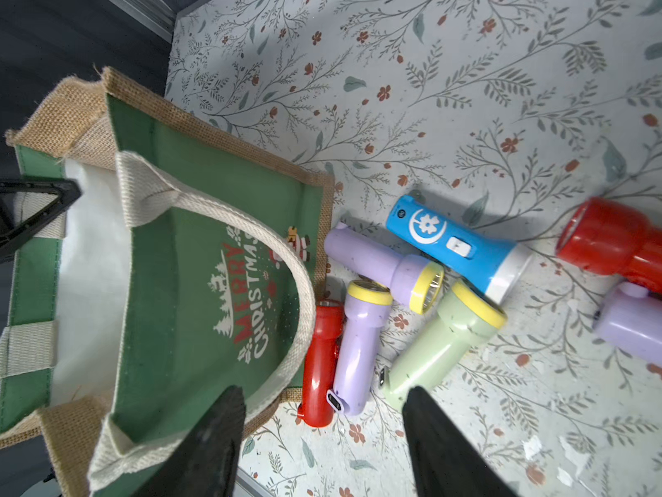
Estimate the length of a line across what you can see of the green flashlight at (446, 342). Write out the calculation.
Physical size ≈ 11.8 cm
Opposite edges: (393, 408), (483, 299)
Size in the image = sqrt((483 - 393)^2 + (408 - 299)^2) = 141 px
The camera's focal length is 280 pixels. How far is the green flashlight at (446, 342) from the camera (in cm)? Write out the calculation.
Distance = focal length * physical size / size in the image = 280 * 11.8 / 141 = 23.4 cm
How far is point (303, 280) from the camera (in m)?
0.21
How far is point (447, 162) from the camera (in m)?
0.27
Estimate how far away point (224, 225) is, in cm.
20.8
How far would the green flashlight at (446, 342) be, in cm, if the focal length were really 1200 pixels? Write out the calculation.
Distance = focal length * physical size / size in the image = 1200 * 11.8 / 141 = 100.4 cm
